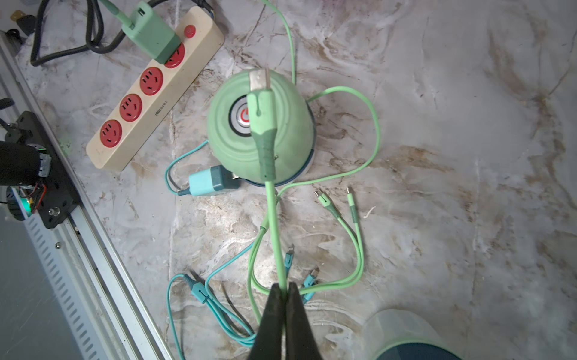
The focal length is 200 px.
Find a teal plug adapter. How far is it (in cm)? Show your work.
Position in the image: (204, 184)
Edges: (208, 168), (214, 194)
Size in the image = sqrt((214 - 208)^2 + (194 - 168)^2) = 27 px
True size: about 2.9 cm
Depth = focal length * true size / size in the image = 200 * 2.9 / 27 = 21.5 cm
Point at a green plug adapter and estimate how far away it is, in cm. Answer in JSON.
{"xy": [150, 34], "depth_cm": 23.0}
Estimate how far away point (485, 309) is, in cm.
19.6
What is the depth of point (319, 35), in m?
0.253
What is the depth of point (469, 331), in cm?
19.8
